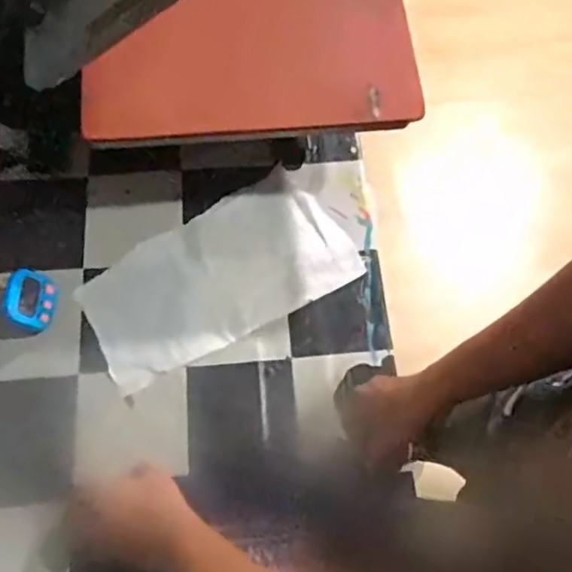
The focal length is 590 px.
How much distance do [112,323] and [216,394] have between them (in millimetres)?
155

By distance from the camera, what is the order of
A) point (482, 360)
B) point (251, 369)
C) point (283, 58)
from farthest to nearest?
point (283, 58)
point (251, 369)
point (482, 360)

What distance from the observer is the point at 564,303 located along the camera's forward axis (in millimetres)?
522

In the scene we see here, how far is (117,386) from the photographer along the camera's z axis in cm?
69.5

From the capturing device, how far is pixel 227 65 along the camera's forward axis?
82.6 cm

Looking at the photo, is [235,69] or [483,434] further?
[235,69]

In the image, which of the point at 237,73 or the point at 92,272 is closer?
the point at 92,272

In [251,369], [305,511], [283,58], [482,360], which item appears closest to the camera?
[482,360]

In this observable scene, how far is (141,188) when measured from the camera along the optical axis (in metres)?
0.816

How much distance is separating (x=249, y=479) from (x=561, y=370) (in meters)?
0.342

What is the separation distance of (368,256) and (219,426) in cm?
28.4

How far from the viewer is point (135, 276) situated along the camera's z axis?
740 millimetres

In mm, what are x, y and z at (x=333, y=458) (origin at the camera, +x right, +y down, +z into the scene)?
(53, 194, 667)

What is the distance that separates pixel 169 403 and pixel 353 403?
0.217m

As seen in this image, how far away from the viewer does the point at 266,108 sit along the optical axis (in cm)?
88.9

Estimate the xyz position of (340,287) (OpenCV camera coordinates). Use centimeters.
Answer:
(6.9, 0.1, 75.1)

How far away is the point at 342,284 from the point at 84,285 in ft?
1.053

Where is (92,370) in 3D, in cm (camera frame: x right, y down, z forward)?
(-22.9, 10.0, 70.2)

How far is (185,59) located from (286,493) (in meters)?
0.573

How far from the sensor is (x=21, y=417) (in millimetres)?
691

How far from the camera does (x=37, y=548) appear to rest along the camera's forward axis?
640mm

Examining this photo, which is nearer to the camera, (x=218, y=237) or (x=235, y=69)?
(x=218, y=237)

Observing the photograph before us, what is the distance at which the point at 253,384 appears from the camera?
2.320 feet
